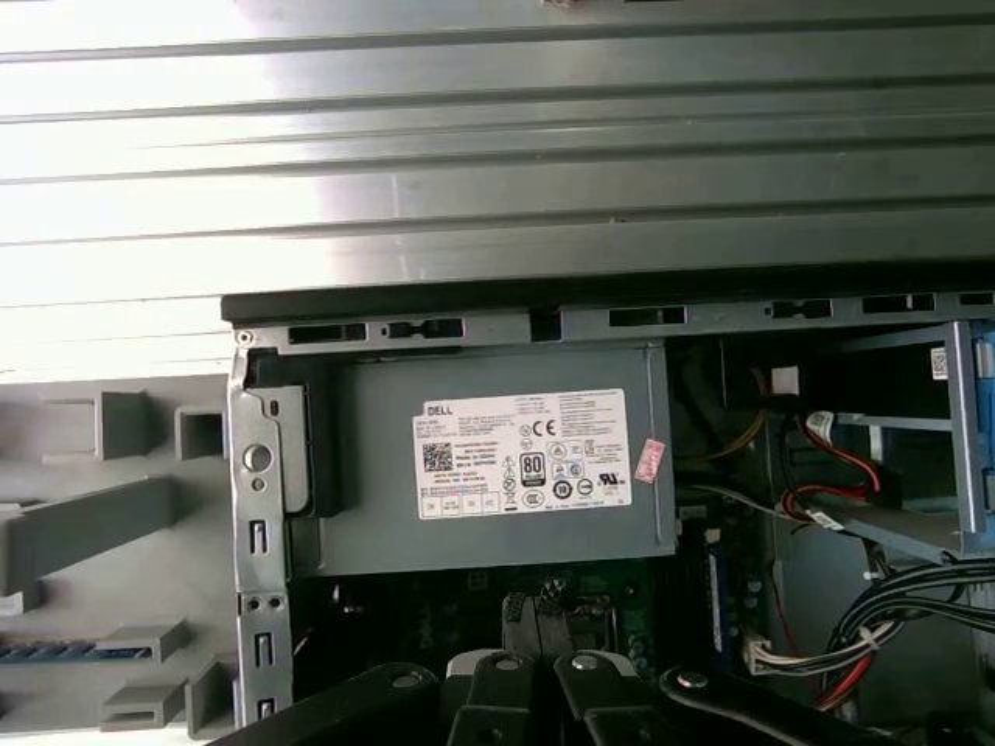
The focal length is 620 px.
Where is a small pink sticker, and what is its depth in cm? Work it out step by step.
Pixel: (647, 467)
Endpoints: (643, 481), (656, 441)
Size in pixels = √((656 − 643)² + (481 − 441)²) = 42 px
Real size ≈ 1.5 cm
Distance = focal length × real size ÷ size in pixels = 620 × 1.5 ÷ 42 = 22.1 cm
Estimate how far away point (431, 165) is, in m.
0.382
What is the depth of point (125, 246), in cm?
37.9
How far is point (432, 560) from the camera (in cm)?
22.2
